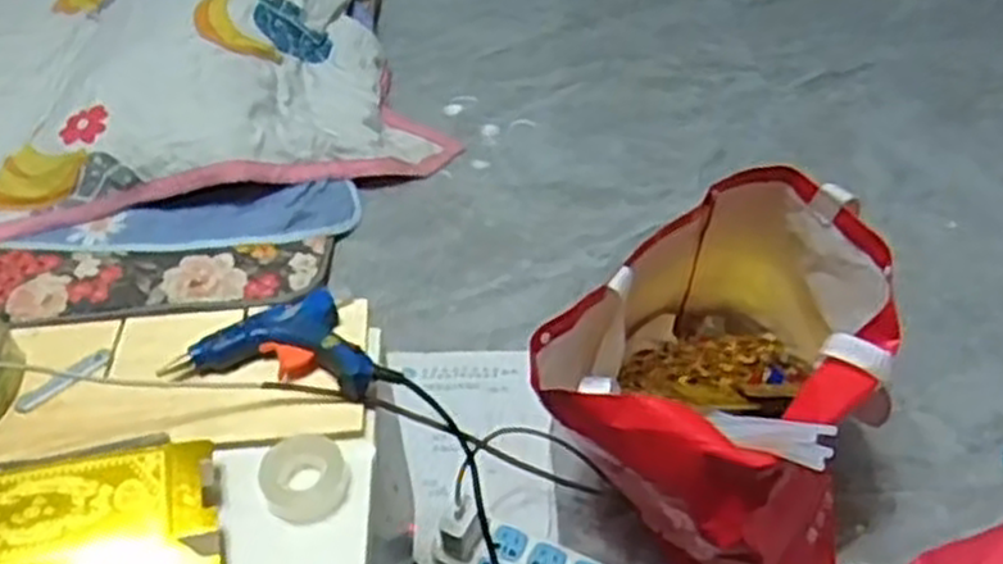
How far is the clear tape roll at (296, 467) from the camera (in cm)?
60.3
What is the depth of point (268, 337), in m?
0.66
